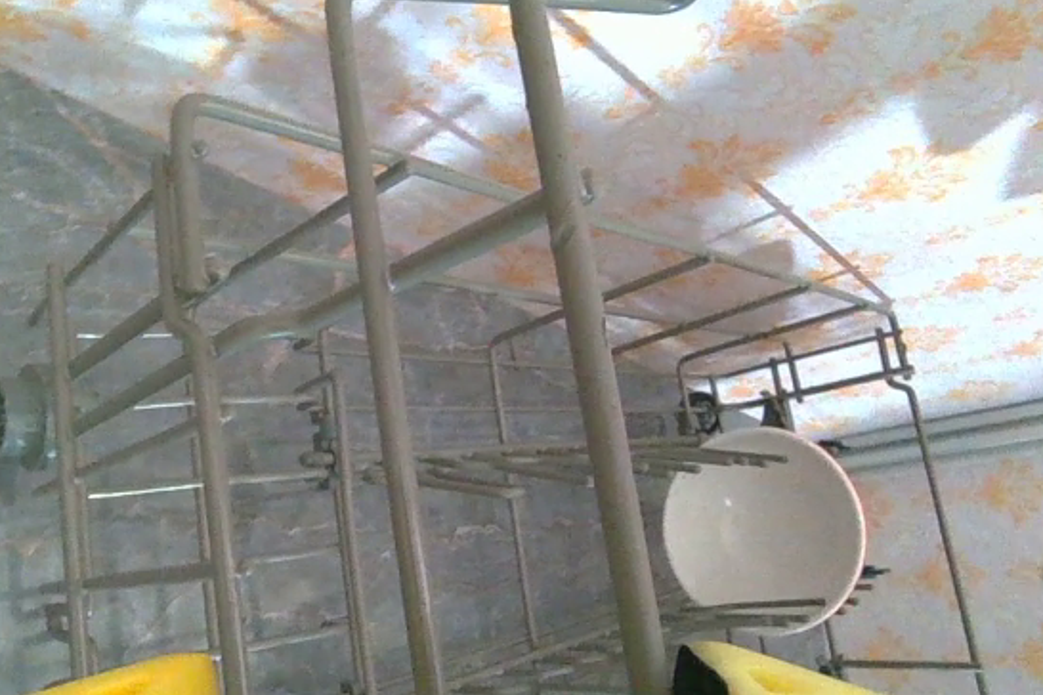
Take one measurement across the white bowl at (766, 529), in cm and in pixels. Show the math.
Real span ~ 11.4 cm
Opposite edges: (669, 494), (864, 556)
Span in the image = sqrt((864 - 669)**2 + (556 - 494)**2) = 205 px
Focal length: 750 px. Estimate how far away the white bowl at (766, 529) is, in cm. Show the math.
Distance = focal length * real span / span in the image = 750 * 11.4 / 205 = 41.7 cm
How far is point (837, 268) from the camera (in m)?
0.445
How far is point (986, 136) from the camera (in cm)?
33.6
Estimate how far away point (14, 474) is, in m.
0.265
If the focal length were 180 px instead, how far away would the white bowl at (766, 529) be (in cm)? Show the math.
Distance = focal length * real span / span in the image = 180 * 11.4 / 205 = 10.0 cm
